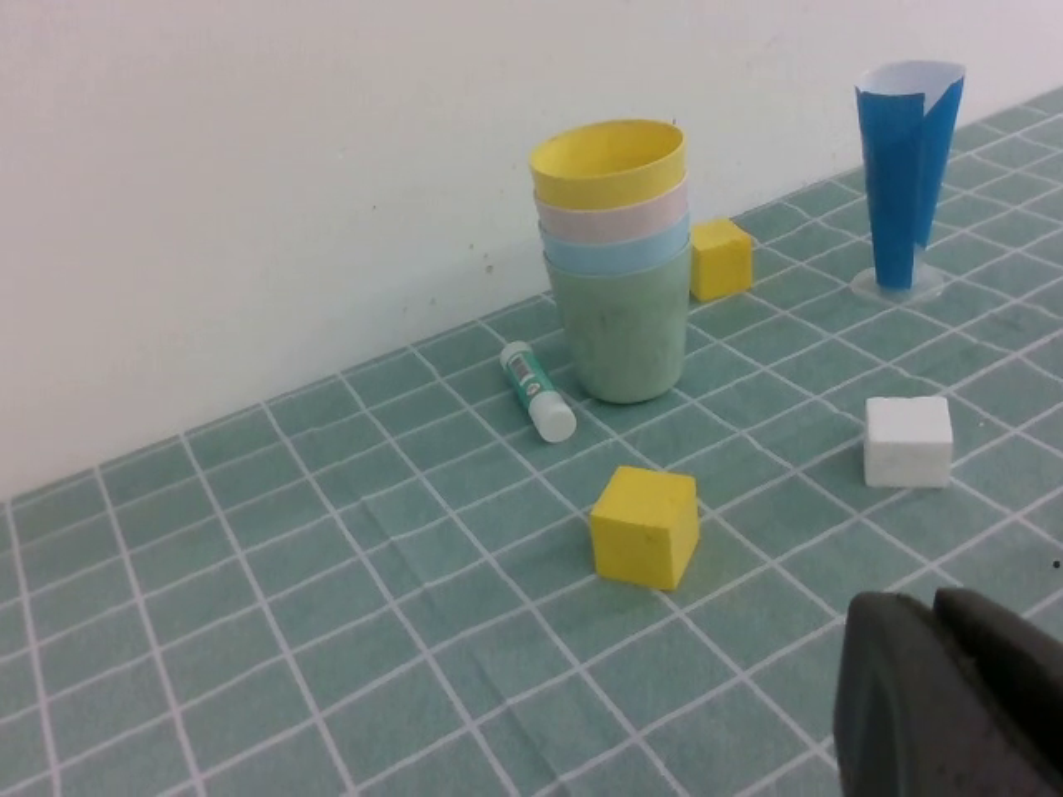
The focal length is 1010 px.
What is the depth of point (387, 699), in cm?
39.6
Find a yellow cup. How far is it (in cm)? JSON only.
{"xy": [633, 156], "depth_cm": 51.1}
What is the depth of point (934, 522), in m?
0.436
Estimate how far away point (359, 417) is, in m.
0.574
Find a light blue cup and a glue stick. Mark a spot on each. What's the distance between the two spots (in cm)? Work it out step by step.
Light blue cup: pixel (633, 256), depth ≈ 48.5 cm
Glue stick: pixel (552, 415), depth ≈ 51.8 cm
Gap in the image plane ≈ 8.6 cm
Depth gap = 51.8 - 48.5 = 3.3 cm
Straight-line distance = √(gap in the image plane² + depth gap²) = √(8.6² + 3.3²) = 9.2 cm
